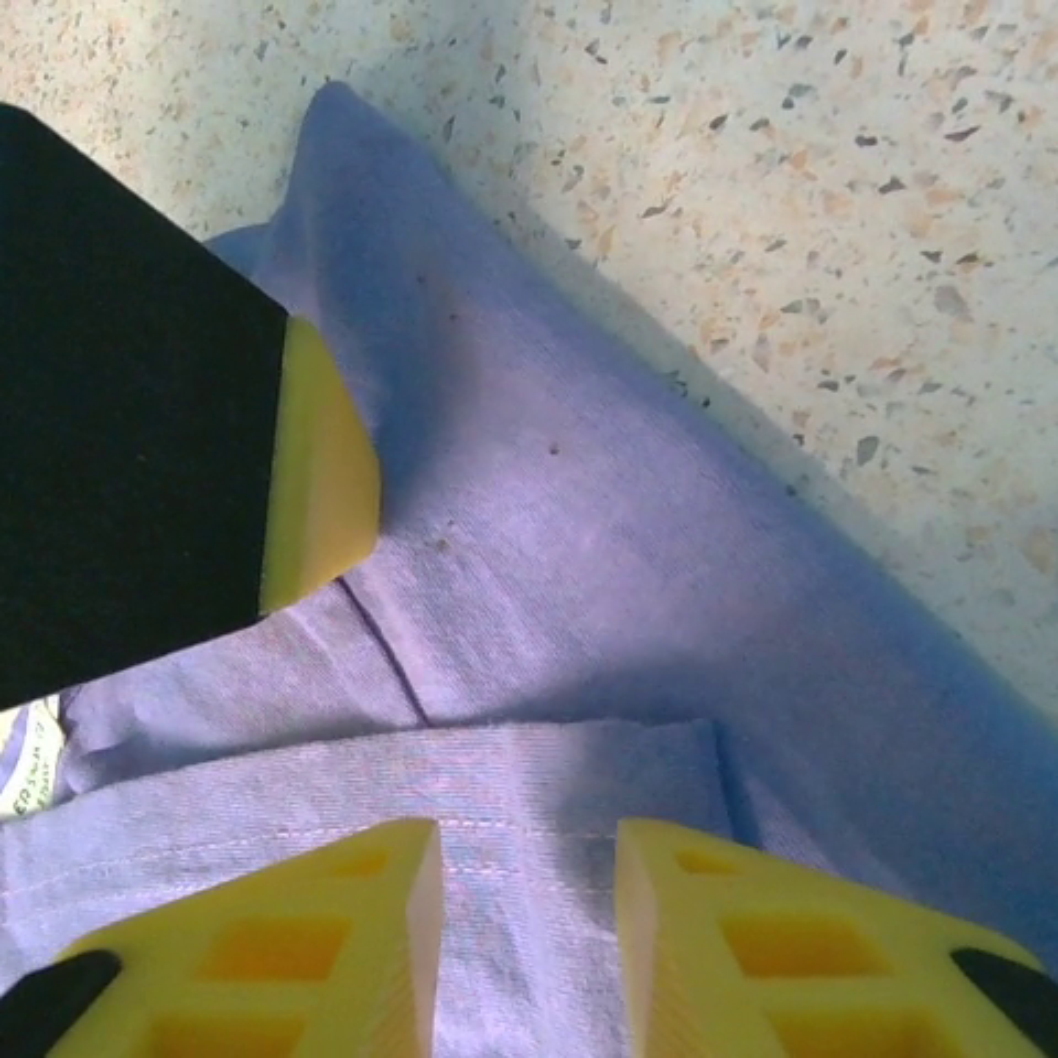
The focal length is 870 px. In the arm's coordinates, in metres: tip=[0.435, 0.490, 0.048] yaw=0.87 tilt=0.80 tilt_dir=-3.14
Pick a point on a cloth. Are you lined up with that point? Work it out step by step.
Cloth: at (591, 574)
Where the gripper would land if lowered vertically: (610, 826)
Gap right in the picture ~ -0.004 m
Gap up in the picture ~ 0.032 m
Picture right, in the arm's axes = (cos(yaw), sin(yaw)) = (cos(0.87), sin(0.87)) = (0.645, 0.764)
Picture up, in the arm's axes = (-sin(yaw), cos(yaw)) = (-0.764, 0.645)
Move = gap right * picture right + gap up * picture up = -0.004 * (0.645, 0.764) + 0.032 * (-0.764, 0.645) = (-0.027, 0.018) m
Target = tip + move = (0.435, 0.490) + (-0.027, 0.018) = (0.408, 0.508) m
Distance to move = sqrt((-0.027)**2 + 0.018**2) = 0.032 m
Lined up (within 0.02 m)? 0.032 >= 0.02, so no
